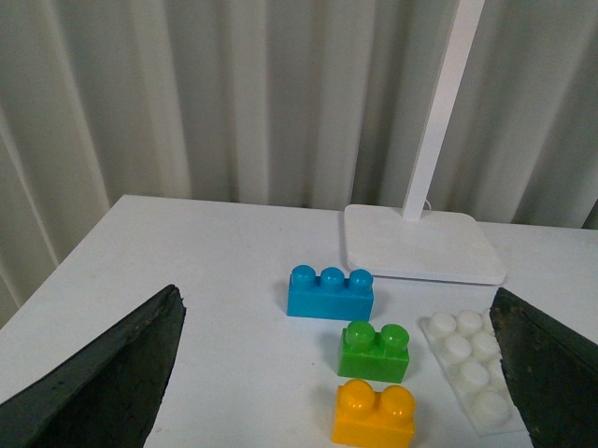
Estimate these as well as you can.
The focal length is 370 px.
- For alignment with the yellow block, would you move the gripper left or right? Answer in JSON.
- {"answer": "right"}
- Relative to the claw's center line in the wrist camera, how far up or down is the yellow block (centimetres)? Answer in JSON. Count down as positive.
- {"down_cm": 21.1}
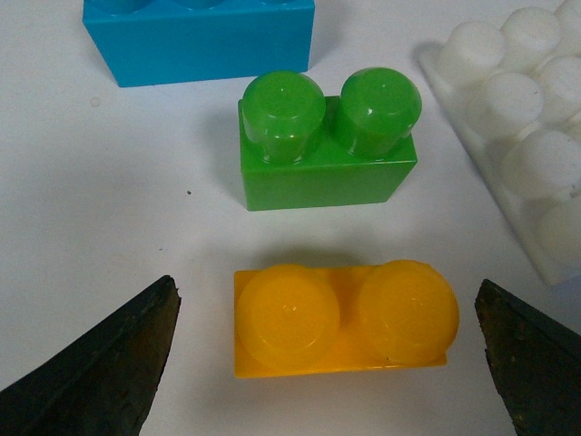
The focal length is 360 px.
- Relative to the claw's center line in the wrist camera, how far up or down is the yellow block at (x=345, y=317) (centimetres)? Answer in JSON. Count down as positive.
- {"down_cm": 0.7}
